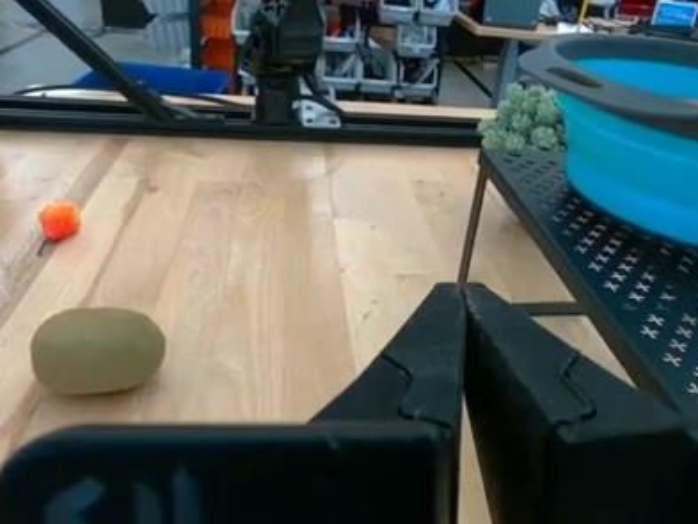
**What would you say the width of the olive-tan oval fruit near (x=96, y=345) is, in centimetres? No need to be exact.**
5

